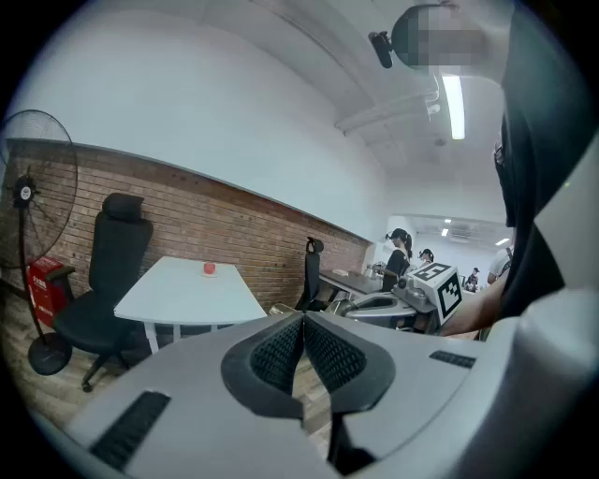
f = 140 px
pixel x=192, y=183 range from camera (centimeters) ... 92.7
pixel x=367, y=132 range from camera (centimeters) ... 194.0
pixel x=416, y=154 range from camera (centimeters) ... 205.1
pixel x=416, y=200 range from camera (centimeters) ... 233.5
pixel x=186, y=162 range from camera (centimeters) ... 77.2
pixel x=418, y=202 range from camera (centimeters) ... 228.9
